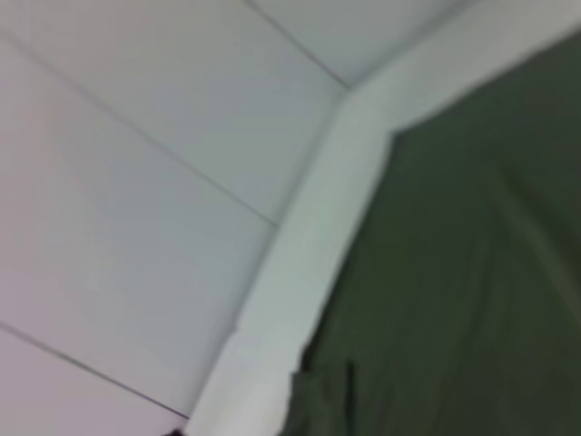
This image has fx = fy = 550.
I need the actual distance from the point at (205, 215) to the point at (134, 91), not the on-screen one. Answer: Roughly 0.254 metres
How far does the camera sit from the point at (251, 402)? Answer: Roughly 0.741 metres
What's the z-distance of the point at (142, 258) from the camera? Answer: Roughly 0.939 metres
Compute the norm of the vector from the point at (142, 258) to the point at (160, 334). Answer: Roughly 0.132 metres
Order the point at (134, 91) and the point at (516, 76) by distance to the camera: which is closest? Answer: The point at (516, 76)
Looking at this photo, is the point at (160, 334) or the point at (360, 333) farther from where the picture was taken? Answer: The point at (160, 334)
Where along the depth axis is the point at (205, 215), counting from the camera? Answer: Roughly 1.018 metres
